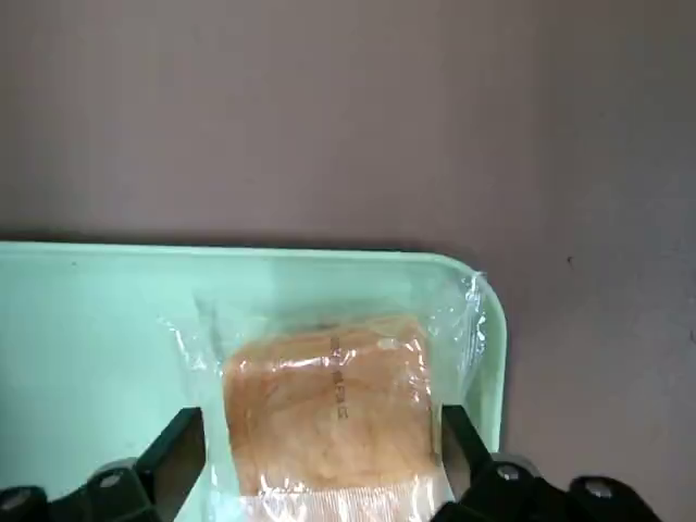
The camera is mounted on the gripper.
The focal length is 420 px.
The point at x=611, y=208 is at a depth of 0.18 meters.
The point at x=358, y=119 and the point at x=177, y=319 are 0.12 meters apart.
The point at x=358, y=119 is at a depth of 0.18 meters.
